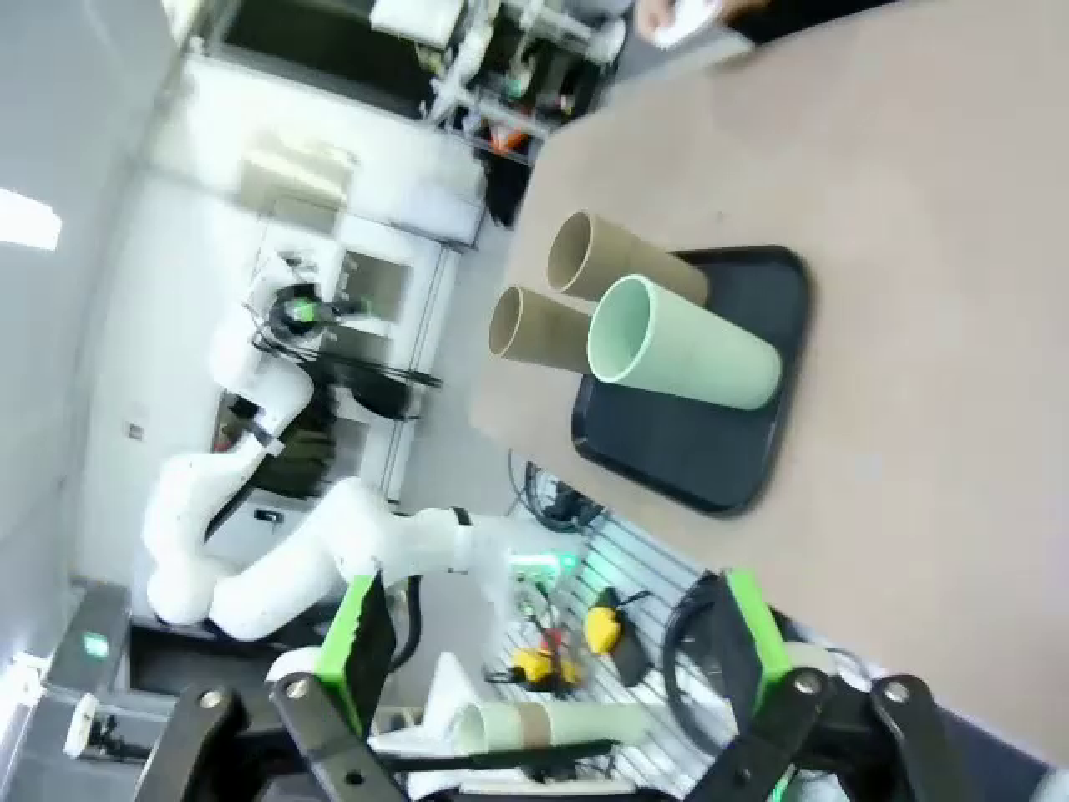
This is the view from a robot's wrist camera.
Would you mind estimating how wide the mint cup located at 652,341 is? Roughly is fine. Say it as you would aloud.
Seventy-four millimetres
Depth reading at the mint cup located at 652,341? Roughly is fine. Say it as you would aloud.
Four hundred thirty-two millimetres
